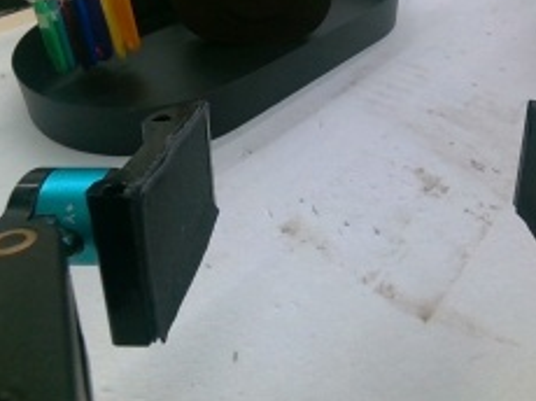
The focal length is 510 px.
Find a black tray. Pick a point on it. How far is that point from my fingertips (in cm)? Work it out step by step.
Where the fingertips would meet: pixel (365, 163), depth ≈ 11.4 cm
Black tray: pixel (250, 78), depth ≈ 27.9 cm
Ahead = object depth - fingertip depth = 27.9 - 11.4 = 16.5 cm
Right of the fingertips ≈ -4.9 cm
Down from the fingertips ≈ -3.6 cm
Total distance = √(ahead² + right² + down²) = √(16.5² + (-4.9)² + (-3.6)²) = 17.6 cm
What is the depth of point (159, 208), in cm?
8.1
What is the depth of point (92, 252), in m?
0.081
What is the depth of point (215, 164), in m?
0.263
